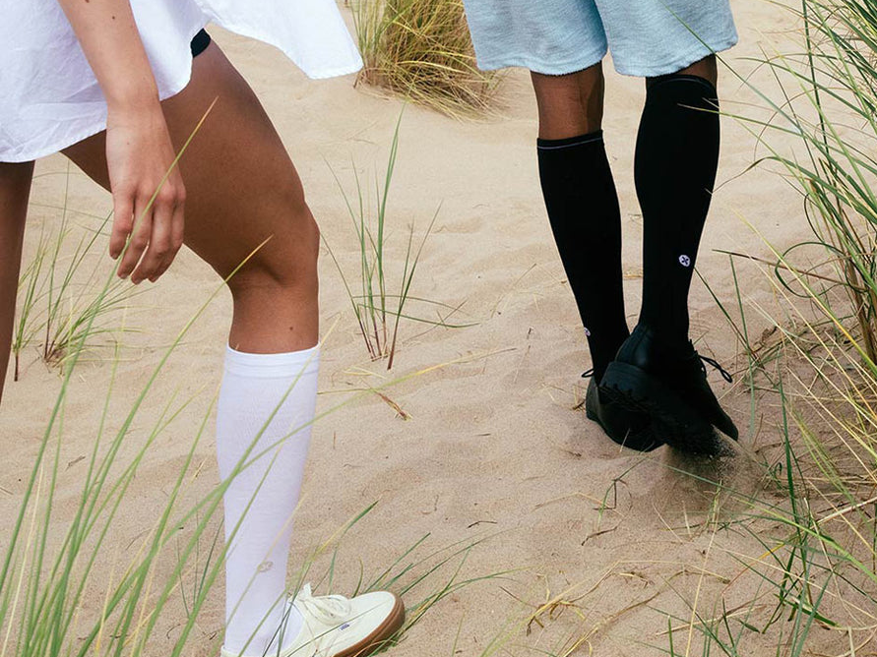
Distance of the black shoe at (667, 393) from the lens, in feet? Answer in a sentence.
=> Judging by eye, the black shoe at (667, 393) is 8.3 feet from the camera.
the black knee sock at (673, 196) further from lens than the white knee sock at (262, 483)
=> yes
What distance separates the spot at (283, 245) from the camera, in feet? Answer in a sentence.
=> Along the camera's viewing axis, the spot at (283, 245) is 7.2 feet out.
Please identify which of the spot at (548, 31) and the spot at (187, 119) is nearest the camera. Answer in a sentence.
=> Out of the spot at (548, 31) and the spot at (187, 119), closest to the camera is the spot at (187, 119).
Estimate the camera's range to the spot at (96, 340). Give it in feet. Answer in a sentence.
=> The photo places the spot at (96, 340) at a depth of 10.6 feet.
